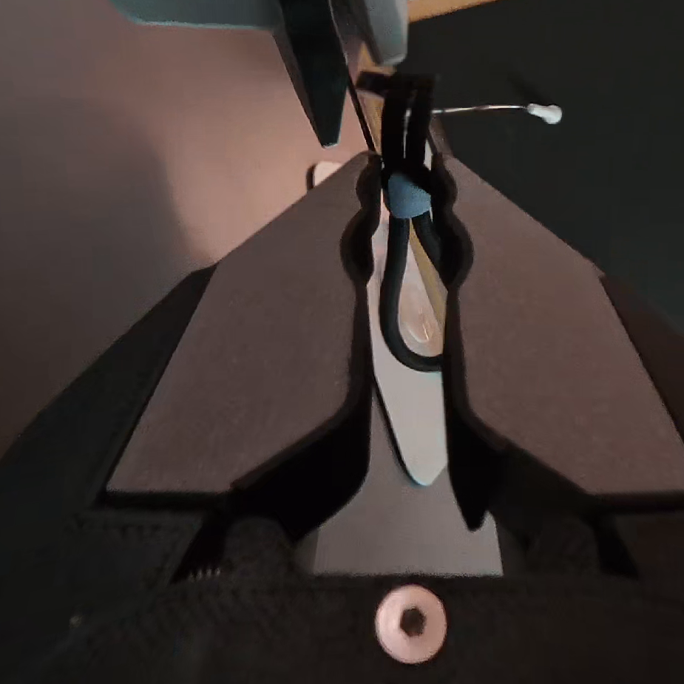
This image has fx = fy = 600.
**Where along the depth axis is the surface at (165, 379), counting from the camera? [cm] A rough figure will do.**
The range from the camera to the surface at (165, 379) is 8 cm.

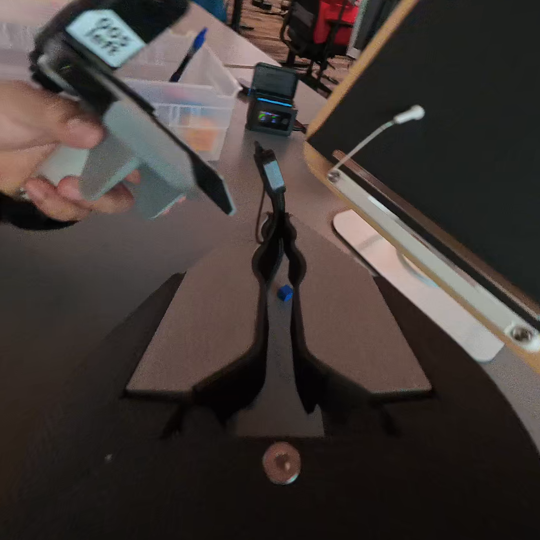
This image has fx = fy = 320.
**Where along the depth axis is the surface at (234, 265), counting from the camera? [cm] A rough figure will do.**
The range from the camera to the surface at (234, 265) is 10 cm.

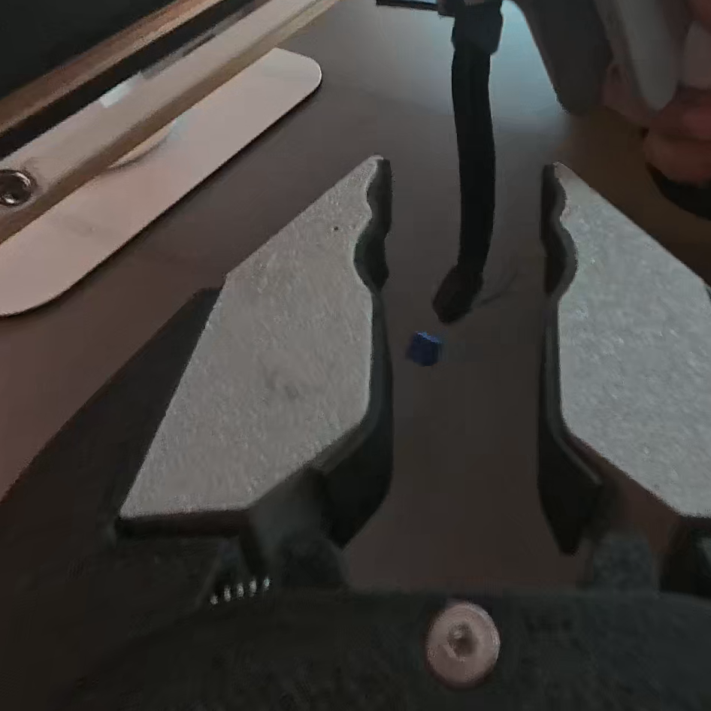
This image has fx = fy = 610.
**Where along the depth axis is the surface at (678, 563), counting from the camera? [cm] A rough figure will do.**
The range from the camera to the surface at (678, 563) is 6 cm.

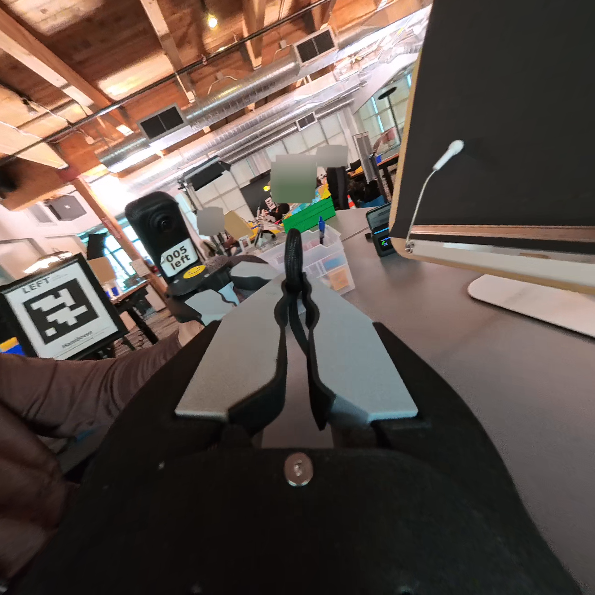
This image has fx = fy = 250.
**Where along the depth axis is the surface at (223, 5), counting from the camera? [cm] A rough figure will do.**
The range from the camera to the surface at (223, 5) is 323 cm.

